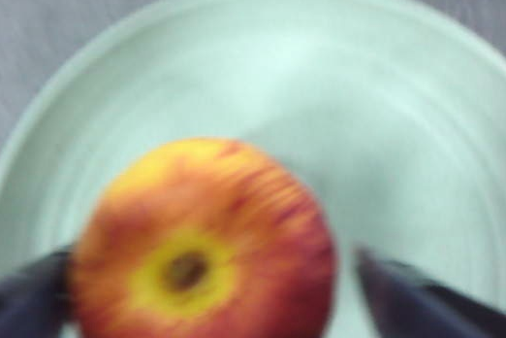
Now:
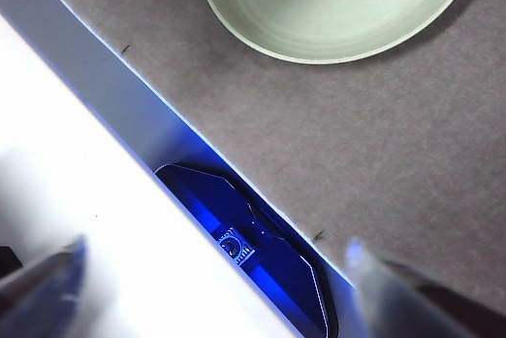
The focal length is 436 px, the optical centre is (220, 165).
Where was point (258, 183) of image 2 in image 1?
out of view
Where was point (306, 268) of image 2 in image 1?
out of view
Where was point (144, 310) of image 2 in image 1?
out of view
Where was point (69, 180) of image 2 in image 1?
out of view
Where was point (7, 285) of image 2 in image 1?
on the gripper
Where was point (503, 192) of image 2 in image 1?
out of view
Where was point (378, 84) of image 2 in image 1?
out of view
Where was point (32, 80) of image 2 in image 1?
out of view
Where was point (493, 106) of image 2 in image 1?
out of view
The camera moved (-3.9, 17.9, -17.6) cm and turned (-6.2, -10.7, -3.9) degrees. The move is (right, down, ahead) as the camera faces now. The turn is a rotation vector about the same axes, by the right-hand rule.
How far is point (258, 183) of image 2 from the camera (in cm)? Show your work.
In image 1: out of view, so can't triangulate
Depth by eye ≈ 32.6 cm
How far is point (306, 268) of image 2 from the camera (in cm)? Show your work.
In image 1: out of view, so can't triangulate
Depth by eye ≈ 92.8 cm
